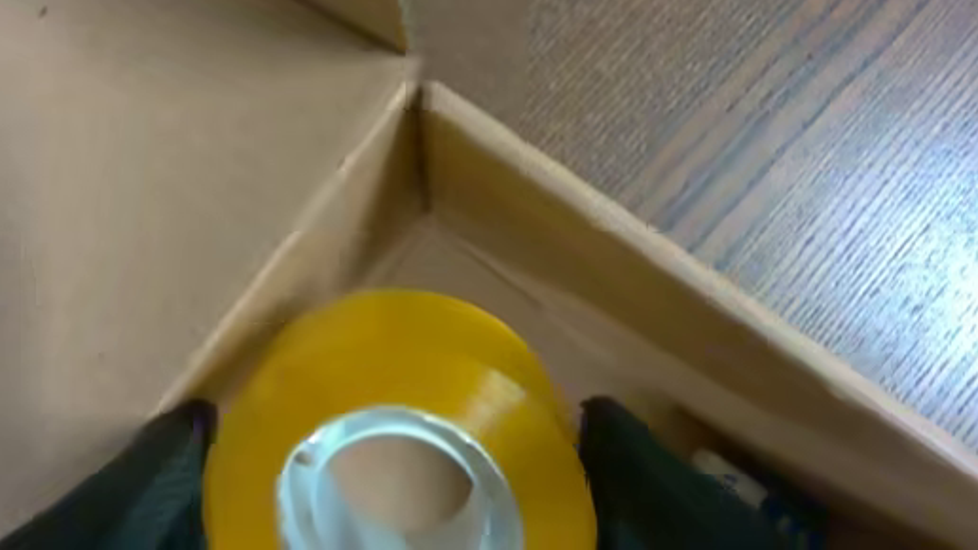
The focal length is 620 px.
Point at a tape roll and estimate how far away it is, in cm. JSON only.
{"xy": [398, 363], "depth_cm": 7.9}
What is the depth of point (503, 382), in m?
0.080
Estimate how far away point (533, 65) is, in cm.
19.8
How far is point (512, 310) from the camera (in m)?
0.182
